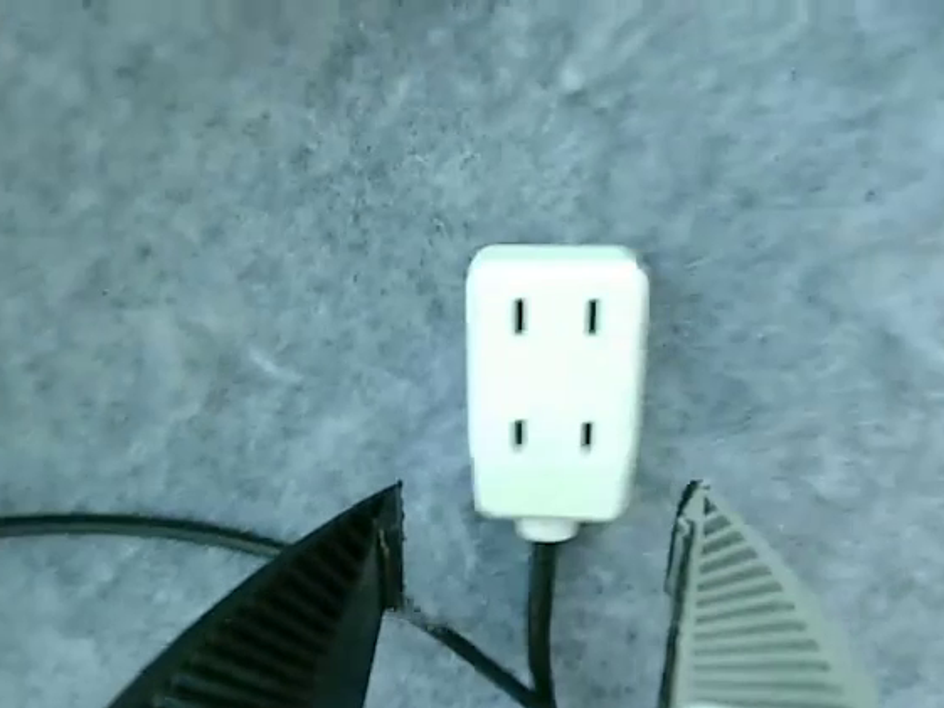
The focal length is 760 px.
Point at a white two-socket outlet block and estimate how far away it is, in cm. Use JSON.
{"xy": [559, 384], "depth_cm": 13.2}
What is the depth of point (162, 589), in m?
0.176
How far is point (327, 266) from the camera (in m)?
0.147
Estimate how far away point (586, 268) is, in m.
0.126
